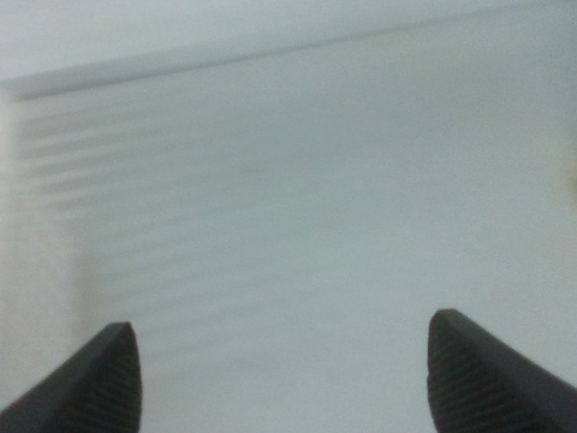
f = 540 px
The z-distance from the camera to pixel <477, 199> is 42 cm.
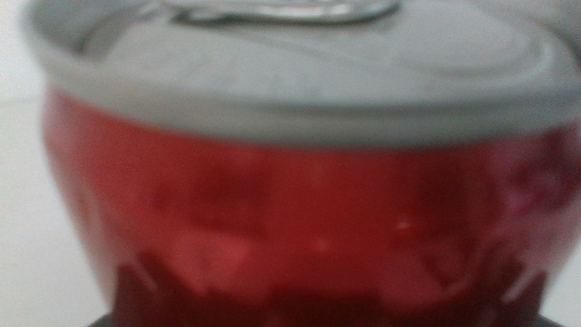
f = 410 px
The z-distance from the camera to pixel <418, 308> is 10 cm.
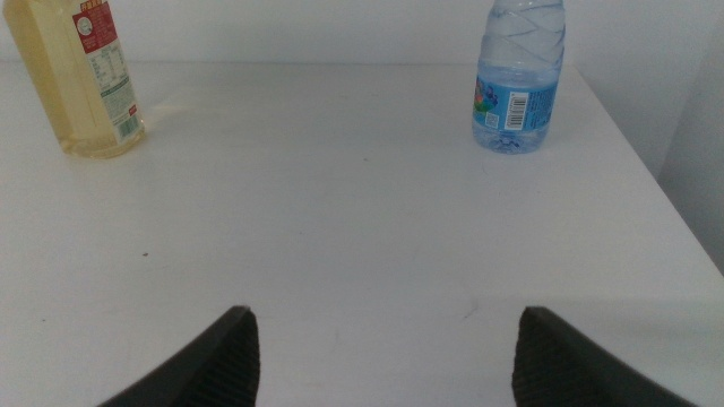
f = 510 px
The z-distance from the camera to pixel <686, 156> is 62 cm.
